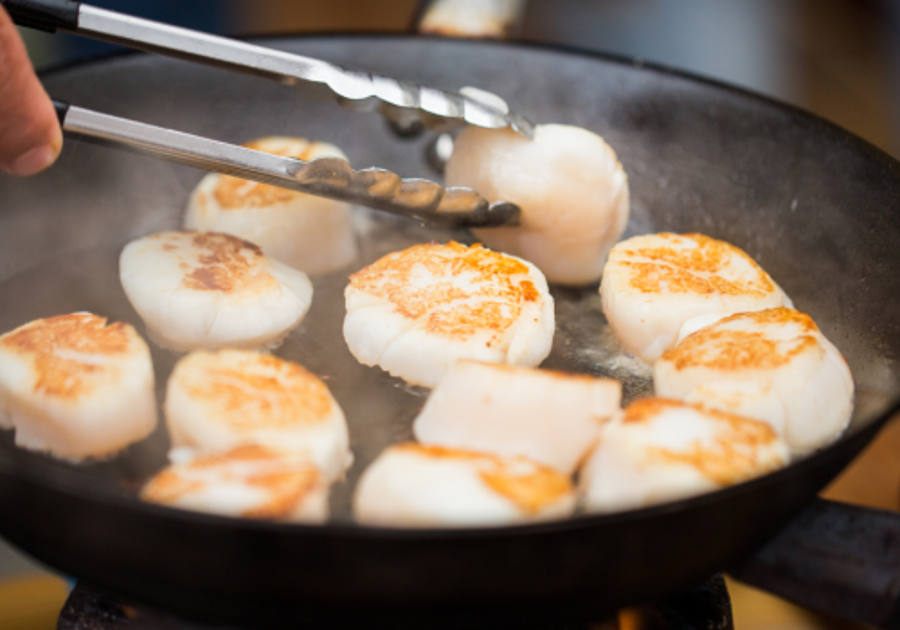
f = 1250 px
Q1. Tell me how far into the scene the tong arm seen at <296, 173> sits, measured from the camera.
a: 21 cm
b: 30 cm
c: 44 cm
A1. b

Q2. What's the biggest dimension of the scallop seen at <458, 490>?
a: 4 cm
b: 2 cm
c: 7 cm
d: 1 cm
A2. a

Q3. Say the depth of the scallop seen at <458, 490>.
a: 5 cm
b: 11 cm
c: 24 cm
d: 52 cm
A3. c

